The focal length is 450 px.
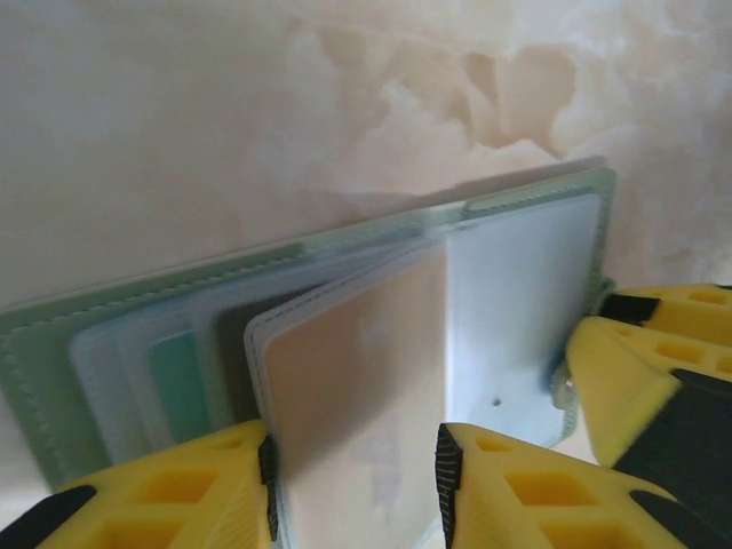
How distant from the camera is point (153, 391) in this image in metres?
0.09

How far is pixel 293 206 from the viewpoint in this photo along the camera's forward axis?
0.10 m

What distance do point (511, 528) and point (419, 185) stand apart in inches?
2.98

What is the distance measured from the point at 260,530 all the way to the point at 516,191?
0.10 meters

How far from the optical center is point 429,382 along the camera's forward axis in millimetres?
118

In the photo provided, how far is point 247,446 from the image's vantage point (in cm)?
7.7

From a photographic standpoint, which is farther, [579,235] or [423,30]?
[579,235]

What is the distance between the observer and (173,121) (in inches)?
3.11

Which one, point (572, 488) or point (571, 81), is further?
point (571, 81)

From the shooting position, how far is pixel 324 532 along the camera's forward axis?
11.0 cm

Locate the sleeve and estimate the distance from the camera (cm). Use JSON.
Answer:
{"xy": [343, 288], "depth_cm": 9.7}

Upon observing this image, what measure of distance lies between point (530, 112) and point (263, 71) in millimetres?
72

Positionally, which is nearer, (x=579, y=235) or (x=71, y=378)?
(x=71, y=378)

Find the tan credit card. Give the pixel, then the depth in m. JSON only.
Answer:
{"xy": [355, 389], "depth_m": 0.102}

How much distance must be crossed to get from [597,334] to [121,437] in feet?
0.42

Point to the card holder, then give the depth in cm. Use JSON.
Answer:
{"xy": [34, 378], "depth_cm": 8.1}

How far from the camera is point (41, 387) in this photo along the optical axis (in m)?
0.08

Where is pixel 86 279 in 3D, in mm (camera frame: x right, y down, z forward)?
(-49, 0, 81)

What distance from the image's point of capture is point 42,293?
0.08m

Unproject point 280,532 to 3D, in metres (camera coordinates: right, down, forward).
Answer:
(-0.018, 0.058, 0.102)
